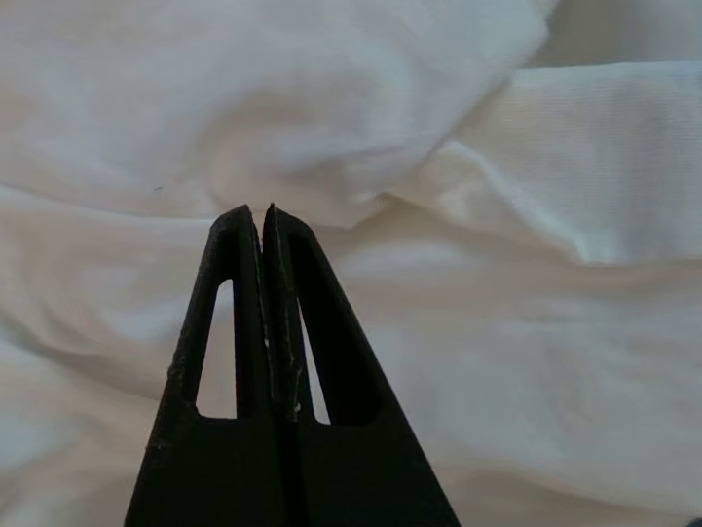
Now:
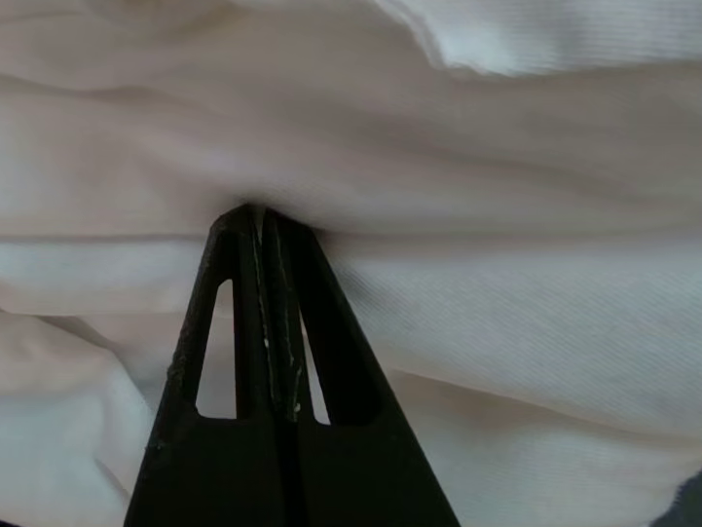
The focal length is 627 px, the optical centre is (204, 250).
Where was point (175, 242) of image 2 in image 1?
hidden
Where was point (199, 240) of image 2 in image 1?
hidden
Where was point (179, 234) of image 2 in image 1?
hidden
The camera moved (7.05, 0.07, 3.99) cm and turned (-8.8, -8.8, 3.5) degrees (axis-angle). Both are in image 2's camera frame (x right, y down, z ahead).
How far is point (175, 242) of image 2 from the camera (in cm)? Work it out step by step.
Match in image 1: hidden, so can't triangulate
Estimated depth ≈ 12.8 cm
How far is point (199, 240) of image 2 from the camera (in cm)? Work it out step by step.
Match in image 1: hidden, so can't triangulate
Estimated depth ≈ 12.7 cm
